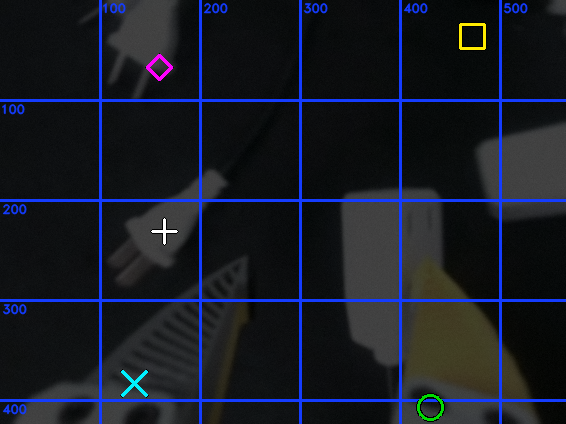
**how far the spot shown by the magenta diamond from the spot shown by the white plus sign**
2.5 inches.

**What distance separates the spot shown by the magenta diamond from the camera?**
6.0 inches.

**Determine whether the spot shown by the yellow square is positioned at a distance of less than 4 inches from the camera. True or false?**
False.

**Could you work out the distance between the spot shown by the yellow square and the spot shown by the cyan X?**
6.1 inches.

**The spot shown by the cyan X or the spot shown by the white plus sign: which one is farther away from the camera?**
The spot shown by the white plus sign.

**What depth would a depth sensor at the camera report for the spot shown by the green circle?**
2.8 inches.

